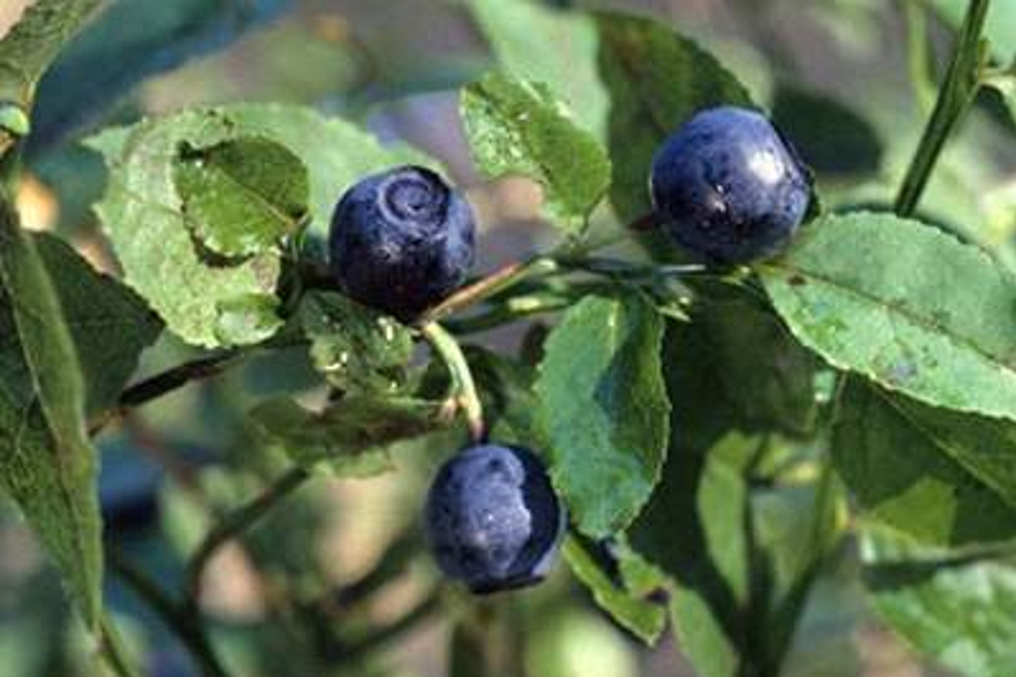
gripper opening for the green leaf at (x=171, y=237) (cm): 1.2
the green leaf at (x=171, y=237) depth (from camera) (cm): 18.4
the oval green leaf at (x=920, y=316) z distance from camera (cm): 18.4
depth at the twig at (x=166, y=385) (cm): 18.9
